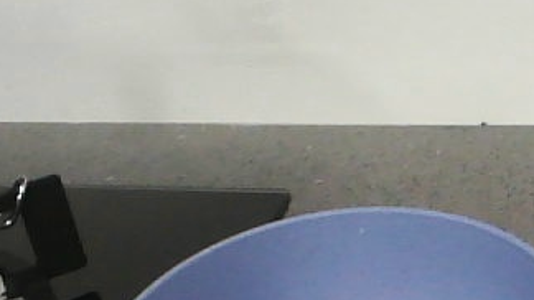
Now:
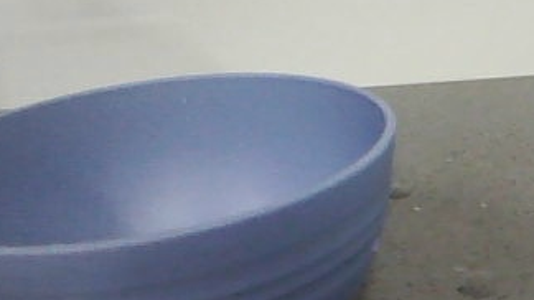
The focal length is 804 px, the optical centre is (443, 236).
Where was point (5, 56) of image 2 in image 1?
[174, 73]
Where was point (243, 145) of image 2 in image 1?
[417, 283]
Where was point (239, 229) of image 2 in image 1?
out of view
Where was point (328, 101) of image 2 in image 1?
[508, 256]
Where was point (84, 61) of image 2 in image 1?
[247, 82]
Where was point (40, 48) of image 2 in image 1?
[206, 67]
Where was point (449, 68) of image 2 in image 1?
out of view
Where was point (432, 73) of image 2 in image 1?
out of view
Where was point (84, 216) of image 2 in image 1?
out of view
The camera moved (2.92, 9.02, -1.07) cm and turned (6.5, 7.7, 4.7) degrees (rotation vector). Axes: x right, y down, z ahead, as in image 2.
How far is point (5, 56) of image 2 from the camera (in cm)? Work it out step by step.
Same point in image 1: (174, 73)
Lens distortion: too large to triangulate
Depth by eye: about 55.4 cm
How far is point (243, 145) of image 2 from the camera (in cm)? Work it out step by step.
Same point in image 1: (417, 283)
Lens distortion: small
Without the rotation = (417, 283) rotated by (-6.5, -7.7, -4.7) degrees = (315, 383)
Shift in y = 383 - 145 = 238 px
Pixels from centre = 383 - 236 = 147 px
Depth = (focal length * move down - pixels from centre * move ahead) / shift = (804 * 9.02 - 147 * (-1.07)) / 238 = (7252.08 - (-157.29)) / 238 = 7409.37 / 238 = 31.1 cm
